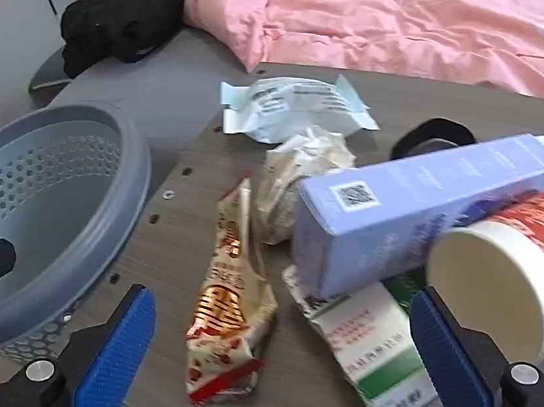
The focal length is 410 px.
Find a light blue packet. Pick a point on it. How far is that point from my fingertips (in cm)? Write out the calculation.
Where the fingertips would meet: at (287, 296), depth ≈ 12.9 cm
Light blue packet: at (273, 108), depth ≈ 27.6 cm
Ahead = object depth − fingertip depth = 27.6 − 12.9 = 14.7 cm
Right of the fingertips ≈ -0.8 cm
Down from the fingertips ≈ -9.0 cm
Total distance = √(ahead² + right² + down²) = √(14.7² + (-0.8)² + (-9.0)²) = 17.3 cm
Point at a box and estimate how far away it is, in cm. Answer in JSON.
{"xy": [368, 224], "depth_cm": 14.6}
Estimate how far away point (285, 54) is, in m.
0.590
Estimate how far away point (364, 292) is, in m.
0.176
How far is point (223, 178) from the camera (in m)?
0.282
